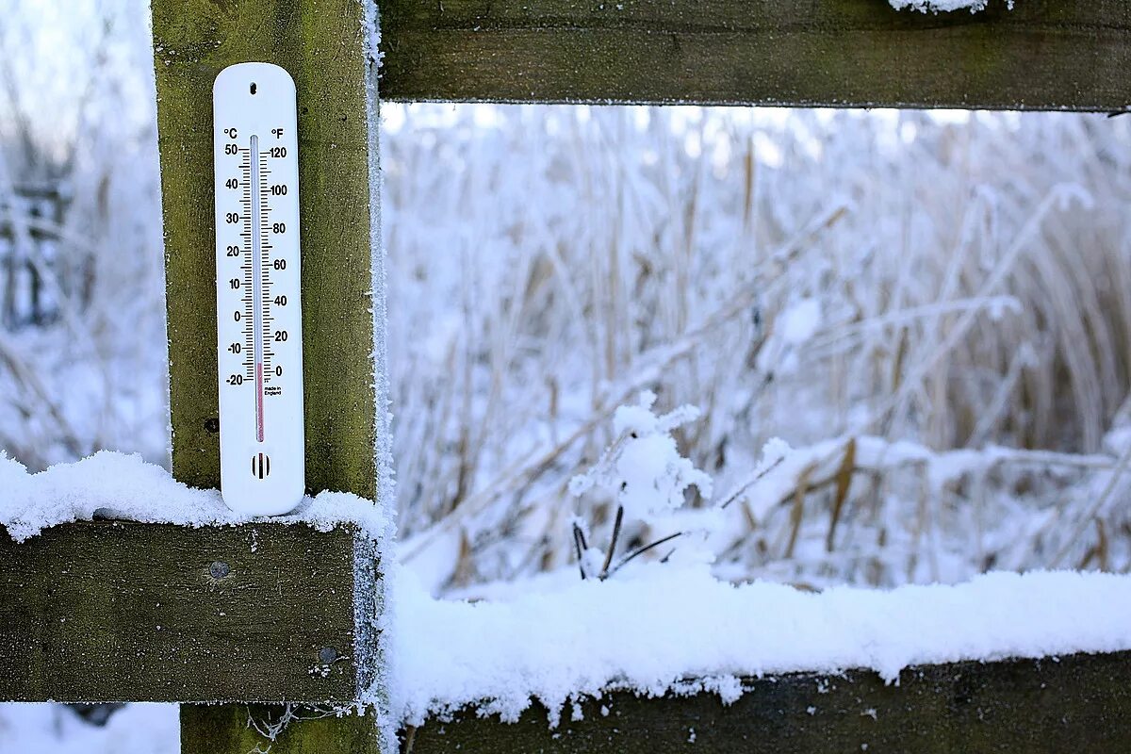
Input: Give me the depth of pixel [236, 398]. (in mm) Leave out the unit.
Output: 557
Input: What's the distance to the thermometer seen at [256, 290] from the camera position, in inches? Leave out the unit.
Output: 21.9
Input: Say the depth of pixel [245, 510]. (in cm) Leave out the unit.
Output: 55.3
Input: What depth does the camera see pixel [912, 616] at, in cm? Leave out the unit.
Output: 63.5
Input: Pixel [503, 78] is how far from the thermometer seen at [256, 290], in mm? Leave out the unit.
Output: 159
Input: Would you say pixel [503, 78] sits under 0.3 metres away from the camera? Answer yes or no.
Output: no
